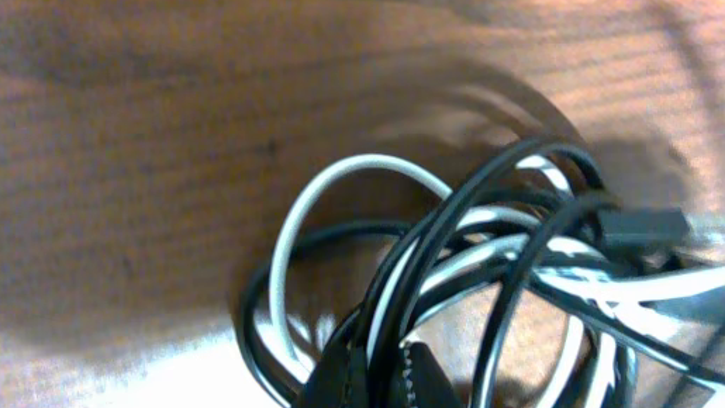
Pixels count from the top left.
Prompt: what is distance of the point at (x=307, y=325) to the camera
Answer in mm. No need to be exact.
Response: around 105 millimeters

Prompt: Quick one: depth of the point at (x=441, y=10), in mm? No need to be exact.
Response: around 98 millimeters

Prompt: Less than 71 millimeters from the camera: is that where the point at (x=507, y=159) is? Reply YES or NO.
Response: NO

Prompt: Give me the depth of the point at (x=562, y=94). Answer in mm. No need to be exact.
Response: around 110 millimeters

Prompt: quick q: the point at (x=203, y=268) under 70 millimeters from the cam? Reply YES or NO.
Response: NO

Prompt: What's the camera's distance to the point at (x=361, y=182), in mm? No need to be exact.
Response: around 103 millimeters

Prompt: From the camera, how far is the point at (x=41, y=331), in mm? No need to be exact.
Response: around 93 millimeters

